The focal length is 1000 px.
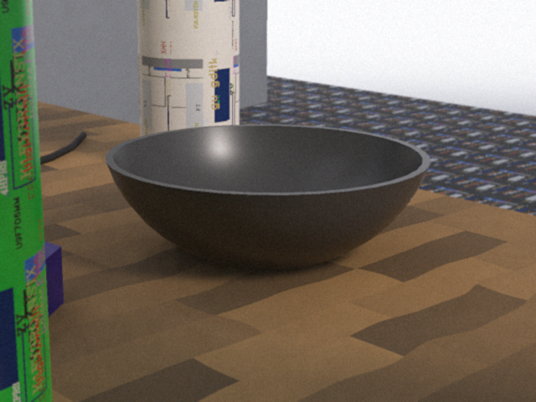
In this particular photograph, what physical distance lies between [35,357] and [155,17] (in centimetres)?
30.0

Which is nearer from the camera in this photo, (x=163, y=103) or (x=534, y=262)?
(x=534, y=262)

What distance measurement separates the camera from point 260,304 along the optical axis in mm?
342

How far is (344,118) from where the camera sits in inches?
201.62

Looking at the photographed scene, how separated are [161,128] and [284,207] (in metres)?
0.194

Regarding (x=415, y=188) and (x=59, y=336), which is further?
(x=415, y=188)

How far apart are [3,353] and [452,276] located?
197mm

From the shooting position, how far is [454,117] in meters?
5.174

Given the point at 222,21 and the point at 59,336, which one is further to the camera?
the point at 222,21

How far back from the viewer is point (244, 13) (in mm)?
5280

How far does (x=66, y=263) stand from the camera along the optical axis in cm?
38.3

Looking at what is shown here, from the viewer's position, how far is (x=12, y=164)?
216 mm

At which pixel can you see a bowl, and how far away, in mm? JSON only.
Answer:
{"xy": [267, 168], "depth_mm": 449}

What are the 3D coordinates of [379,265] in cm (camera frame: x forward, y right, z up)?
(38.3, 4.3, -2.5)

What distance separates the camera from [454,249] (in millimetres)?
405

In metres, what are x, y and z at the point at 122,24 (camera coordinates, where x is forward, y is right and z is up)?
(4.455, -0.647, 0.785)

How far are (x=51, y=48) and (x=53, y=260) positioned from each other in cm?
390.9

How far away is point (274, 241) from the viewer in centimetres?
34.9
